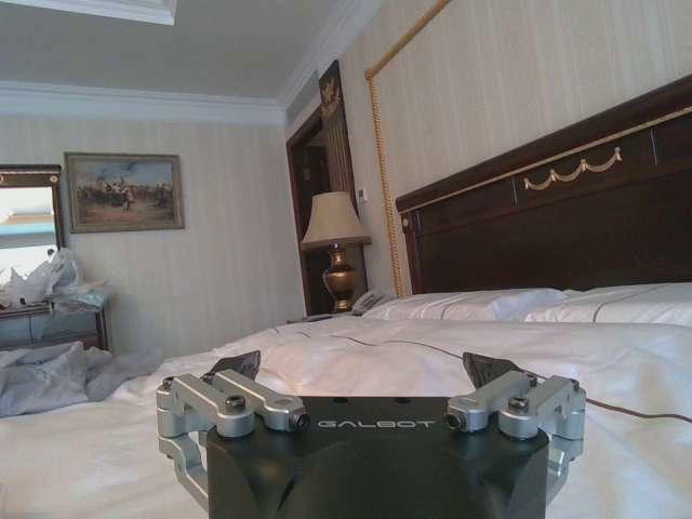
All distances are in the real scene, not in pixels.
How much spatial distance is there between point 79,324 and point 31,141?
147.9cm

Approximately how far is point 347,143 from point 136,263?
187.6 centimetres

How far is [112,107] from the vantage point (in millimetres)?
3329

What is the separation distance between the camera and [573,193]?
135.8 cm

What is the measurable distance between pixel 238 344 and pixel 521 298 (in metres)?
1.022

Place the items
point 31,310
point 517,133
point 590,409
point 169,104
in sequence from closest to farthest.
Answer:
point 590,409 → point 517,133 → point 31,310 → point 169,104

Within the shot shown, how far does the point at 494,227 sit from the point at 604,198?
0.451 meters

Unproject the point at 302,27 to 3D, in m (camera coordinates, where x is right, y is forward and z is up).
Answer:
(-0.264, 2.845, 1.578)

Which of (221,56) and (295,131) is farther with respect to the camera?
(295,131)

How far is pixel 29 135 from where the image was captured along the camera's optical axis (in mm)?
3069

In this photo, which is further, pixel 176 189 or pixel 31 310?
pixel 176 189

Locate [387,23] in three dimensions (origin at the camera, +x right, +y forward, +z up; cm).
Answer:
(25.2, 230.2, 130.1)

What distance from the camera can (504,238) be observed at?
1642 millimetres

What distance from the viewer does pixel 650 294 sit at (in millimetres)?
916

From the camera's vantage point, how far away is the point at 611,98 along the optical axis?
1.273 meters

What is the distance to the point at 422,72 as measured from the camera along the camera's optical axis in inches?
81.82

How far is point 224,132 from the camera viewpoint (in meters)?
3.689

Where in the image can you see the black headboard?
[562,215]
